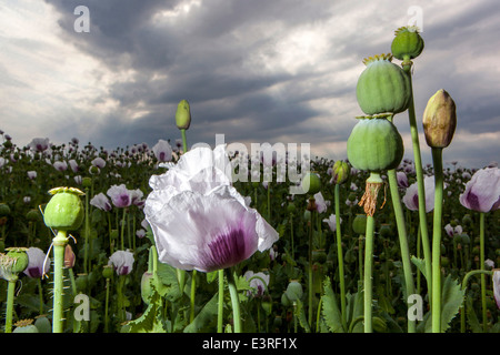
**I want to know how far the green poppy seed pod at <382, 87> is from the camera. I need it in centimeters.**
40.4cm

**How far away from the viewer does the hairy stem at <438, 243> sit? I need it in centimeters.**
40.7cm

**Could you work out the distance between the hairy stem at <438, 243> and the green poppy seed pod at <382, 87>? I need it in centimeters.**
11.4cm

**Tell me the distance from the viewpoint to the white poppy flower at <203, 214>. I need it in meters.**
0.370m

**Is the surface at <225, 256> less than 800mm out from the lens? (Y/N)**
Y

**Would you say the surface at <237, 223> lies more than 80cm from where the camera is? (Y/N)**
N

